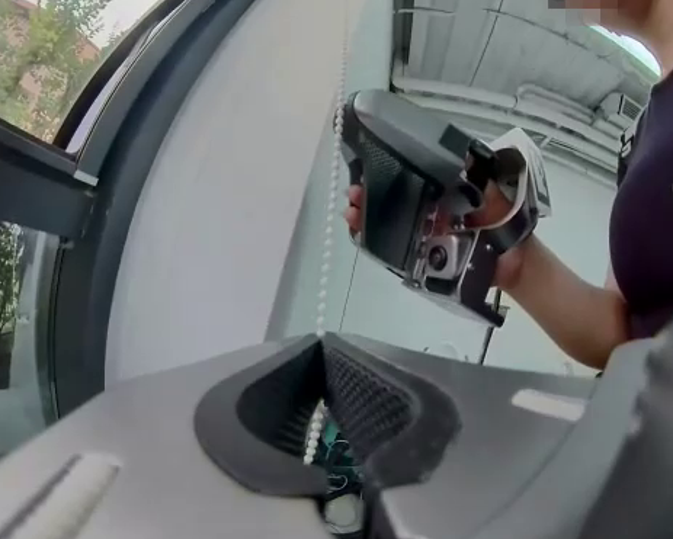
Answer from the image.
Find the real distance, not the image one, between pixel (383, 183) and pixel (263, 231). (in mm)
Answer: Straight line: 106 millimeters.
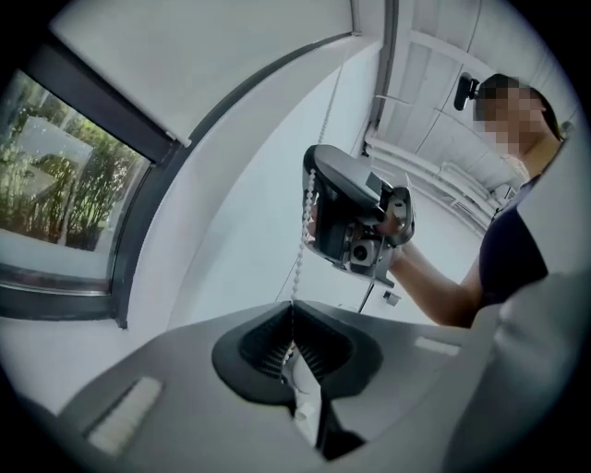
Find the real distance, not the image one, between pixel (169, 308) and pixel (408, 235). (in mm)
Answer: Straight line: 425 millimeters.
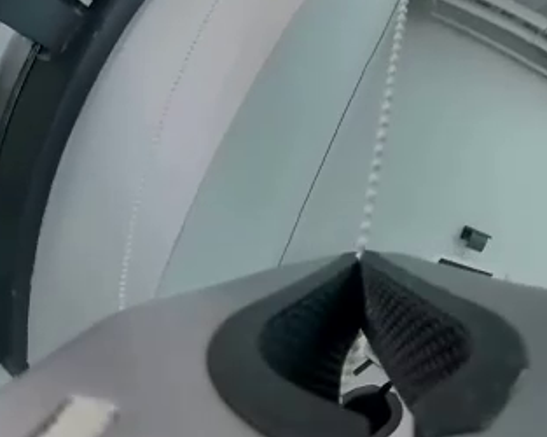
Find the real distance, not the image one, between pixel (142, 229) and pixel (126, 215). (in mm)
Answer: Straight line: 28 millimeters.
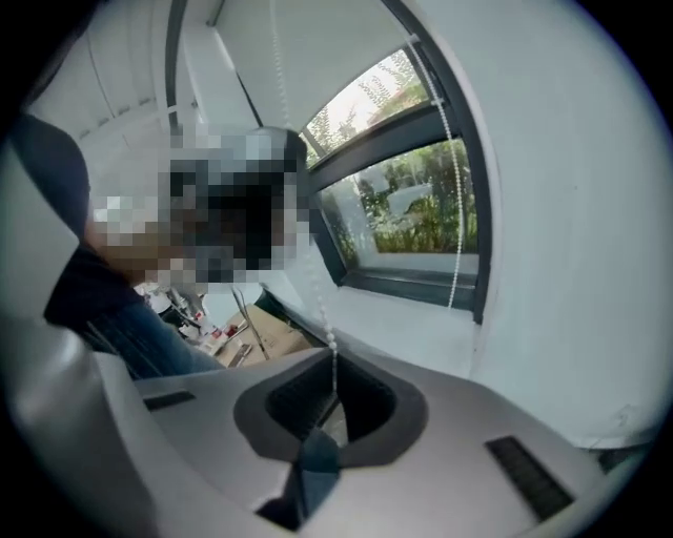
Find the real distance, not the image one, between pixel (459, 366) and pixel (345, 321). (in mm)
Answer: Straight line: 511 millimeters.
